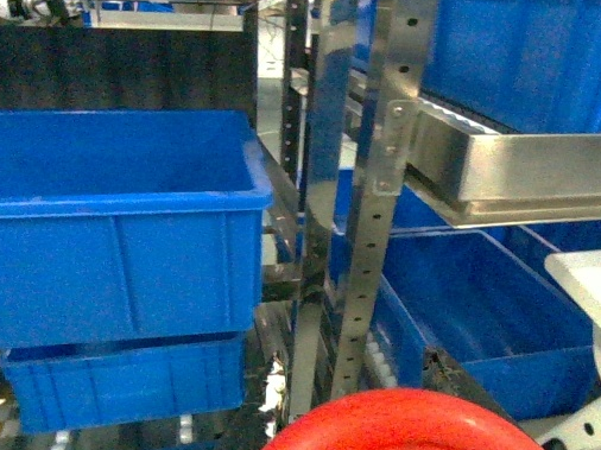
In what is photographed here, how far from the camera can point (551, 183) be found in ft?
1.626

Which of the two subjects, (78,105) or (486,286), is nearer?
(78,105)

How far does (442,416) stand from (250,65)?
28.33 inches

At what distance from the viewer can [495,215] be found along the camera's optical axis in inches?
20.47

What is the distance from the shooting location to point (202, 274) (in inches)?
18.31

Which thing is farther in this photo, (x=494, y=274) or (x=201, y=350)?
(x=494, y=274)

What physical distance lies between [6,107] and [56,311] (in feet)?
1.251

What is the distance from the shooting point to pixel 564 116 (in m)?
0.490

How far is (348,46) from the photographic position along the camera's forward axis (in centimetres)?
53.0

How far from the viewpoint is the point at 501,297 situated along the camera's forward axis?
3.438ft

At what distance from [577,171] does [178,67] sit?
1.766 feet

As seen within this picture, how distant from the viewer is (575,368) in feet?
2.538

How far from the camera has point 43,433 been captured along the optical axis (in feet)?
2.721

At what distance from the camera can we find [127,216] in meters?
0.418

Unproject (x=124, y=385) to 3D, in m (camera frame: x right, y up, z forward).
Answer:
(-0.302, -0.276, 0.817)

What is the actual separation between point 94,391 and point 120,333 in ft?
1.357

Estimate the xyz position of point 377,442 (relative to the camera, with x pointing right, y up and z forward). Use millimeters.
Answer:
(11, -31, 65)

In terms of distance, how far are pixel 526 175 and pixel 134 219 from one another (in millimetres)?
381

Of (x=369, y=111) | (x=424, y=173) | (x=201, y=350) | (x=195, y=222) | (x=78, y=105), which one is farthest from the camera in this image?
(x=201, y=350)

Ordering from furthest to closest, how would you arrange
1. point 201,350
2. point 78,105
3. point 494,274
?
point 494,274, point 201,350, point 78,105

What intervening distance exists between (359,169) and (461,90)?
0.816 feet

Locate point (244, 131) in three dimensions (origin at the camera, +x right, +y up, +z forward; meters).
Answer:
(-0.076, 0.128, 0.670)

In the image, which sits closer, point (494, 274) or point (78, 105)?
point (78, 105)
